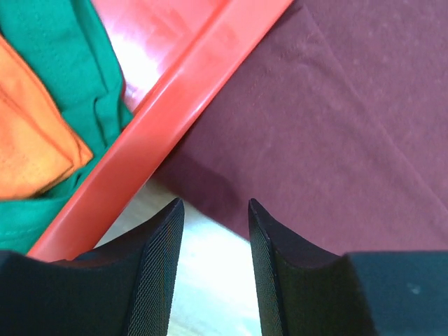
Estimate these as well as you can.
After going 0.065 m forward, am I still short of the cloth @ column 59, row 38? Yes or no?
No.
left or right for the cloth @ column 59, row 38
Left.
